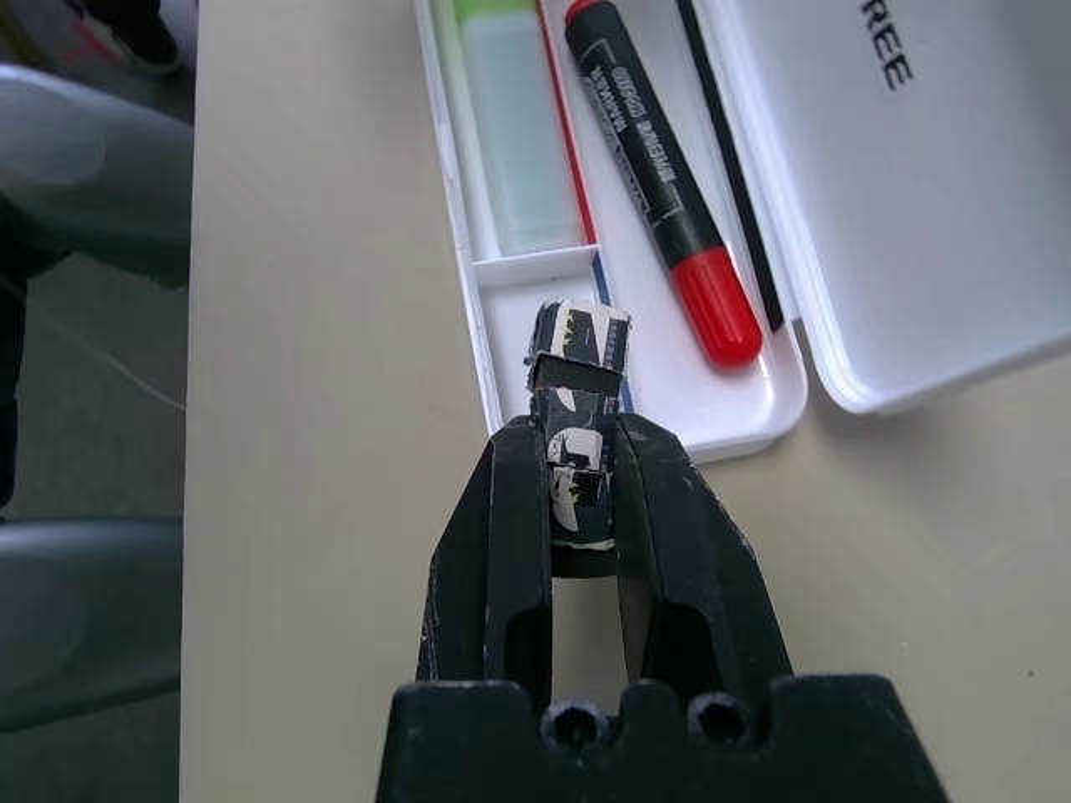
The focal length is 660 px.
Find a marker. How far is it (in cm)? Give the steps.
Location: (663, 188)
Edges: (633, 195), (688, 170)
Span in pixels = √((688 − 633)² + (195 − 170)²) = 60 px
Real span ≈ 1.7 cm
Distance = focal length × real span ÷ span in pixels = 660 × 1.7 ÷ 60 = 18.7 cm
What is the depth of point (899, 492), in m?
0.182
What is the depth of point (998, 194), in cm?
12.4
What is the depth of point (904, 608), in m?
0.173
